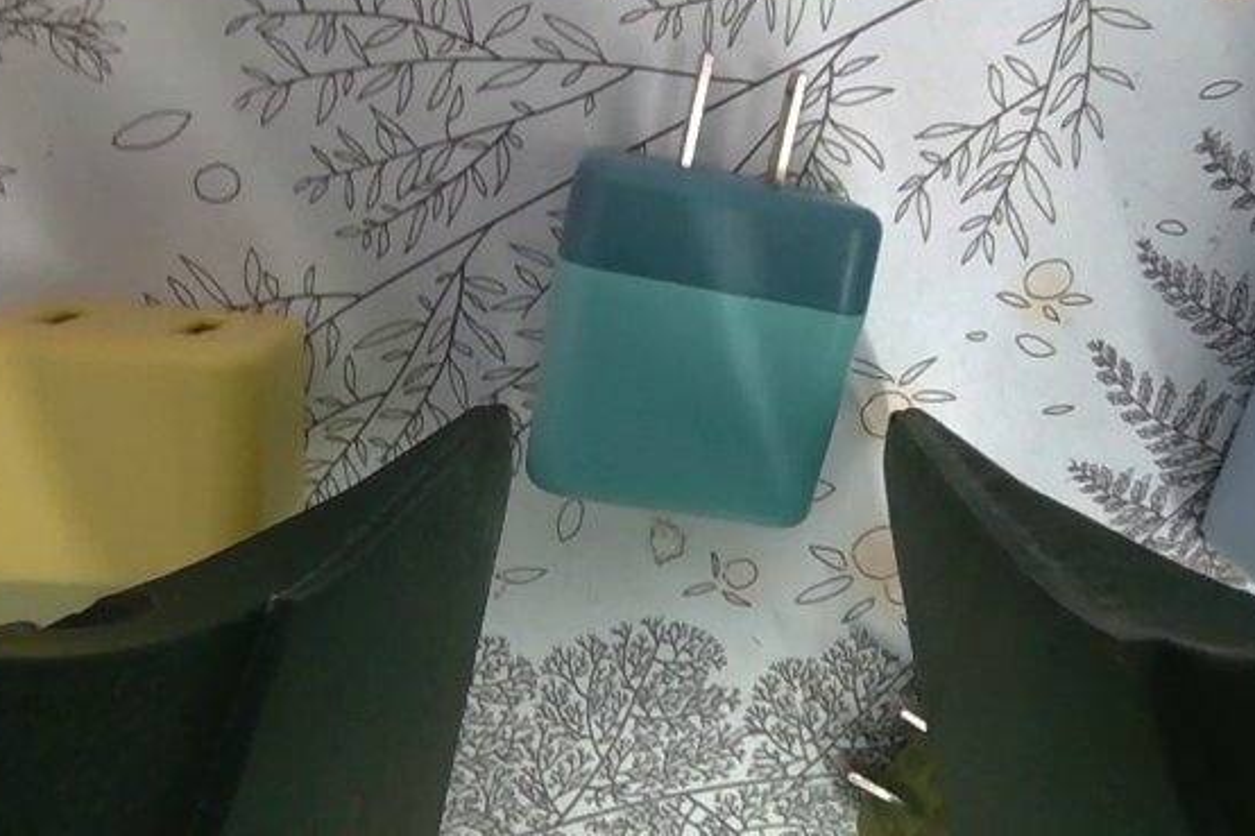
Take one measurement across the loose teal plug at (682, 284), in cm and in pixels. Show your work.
Real span ≈ 4.0 cm
Opposite edges: (558, 260), (865, 320)
Apparent span = √((865 - 558)² + (320 - 260)²) = 313 px
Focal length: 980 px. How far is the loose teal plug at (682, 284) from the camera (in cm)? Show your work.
Depth = focal length × real span / apparent span = 980 × 4.0 / 313 = 12.5 cm
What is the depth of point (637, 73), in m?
0.144
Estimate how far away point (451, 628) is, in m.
0.117
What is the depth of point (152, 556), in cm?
12.2
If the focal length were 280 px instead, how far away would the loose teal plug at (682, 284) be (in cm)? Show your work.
Depth = focal length × real span / apparent span = 280 × 4.0 / 313 = 3.6 cm
